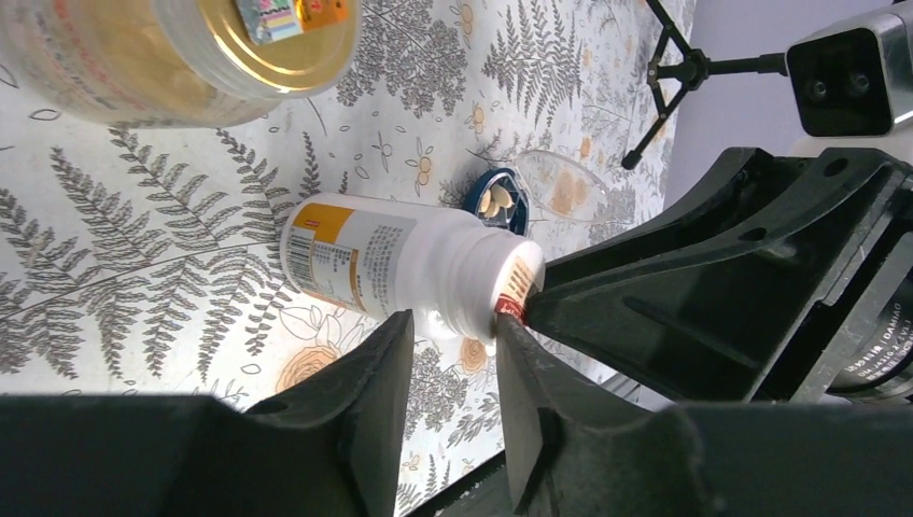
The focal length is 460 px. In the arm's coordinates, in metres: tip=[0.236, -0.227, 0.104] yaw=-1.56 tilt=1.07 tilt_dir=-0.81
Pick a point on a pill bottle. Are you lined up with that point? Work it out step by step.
Pill bottle: pixel (384, 257)
Going straight down, the gripper lands at: (433, 316)
Error right in the picture ≈ -0.002 m
Error up in the picture ≈ 0.017 m
Picture right, in the arm's axes = (cos(yaw), sin(yaw)) = (cos(-1.56), sin(-1.56)) = (0.011, -1.000)
Picture up, in the arm's axes = (-sin(yaw), cos(yaw)) = (1.000, 0.011)
Move = error right · picture right + error up · picture up = -0.002 · (0.011, -1.000) + 0.017 · (1.000, 0.011) = (0.017, 0.002) m
New position = tip + move = (0.236, -0.227) + (0.017, 0.002) = (0.253, -0.225) m
Length of the move = √(0.017² + 0.002²) = 0.017 m
Lined up (within 0.02 m)? 0.017 < 0.02, so yes
